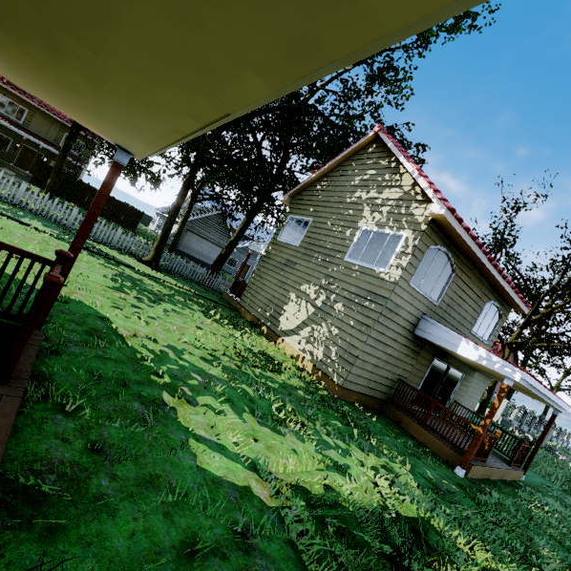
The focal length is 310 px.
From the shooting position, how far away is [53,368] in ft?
12.5

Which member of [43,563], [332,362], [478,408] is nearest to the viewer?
[43,563]

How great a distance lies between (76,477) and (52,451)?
367 mm

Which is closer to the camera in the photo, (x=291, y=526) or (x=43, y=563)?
(x=43, y=563)

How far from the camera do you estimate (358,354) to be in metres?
9.23

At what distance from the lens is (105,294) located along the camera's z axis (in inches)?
296

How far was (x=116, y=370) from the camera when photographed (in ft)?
14.8

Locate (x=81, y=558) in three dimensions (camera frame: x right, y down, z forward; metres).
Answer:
(-1.39, 1.86, 2.04)

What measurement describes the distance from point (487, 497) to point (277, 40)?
9820mm

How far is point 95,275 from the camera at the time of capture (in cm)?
865

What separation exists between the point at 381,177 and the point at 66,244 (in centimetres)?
1156

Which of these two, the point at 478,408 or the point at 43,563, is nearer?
the point at 43,563

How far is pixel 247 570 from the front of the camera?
8.42 ft

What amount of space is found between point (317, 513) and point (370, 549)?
71 cm

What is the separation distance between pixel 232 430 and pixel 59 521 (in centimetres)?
260

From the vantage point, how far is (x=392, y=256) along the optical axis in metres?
9.71

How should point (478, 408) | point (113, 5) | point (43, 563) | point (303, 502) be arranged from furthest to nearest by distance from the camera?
1. point (478, 408)
2. point (303, 502)
3. point (43, 563)
4. point (113, 5)

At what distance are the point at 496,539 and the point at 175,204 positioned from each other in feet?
50.6

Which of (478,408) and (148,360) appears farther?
(478,408)

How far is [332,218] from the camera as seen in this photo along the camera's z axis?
12662mm

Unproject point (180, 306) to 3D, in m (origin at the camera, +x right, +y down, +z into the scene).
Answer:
(-3.54, 0.74, 10.24)

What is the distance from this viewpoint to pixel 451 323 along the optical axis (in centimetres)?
1146

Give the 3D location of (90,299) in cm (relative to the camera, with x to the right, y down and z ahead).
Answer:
(-434, 31, 669)
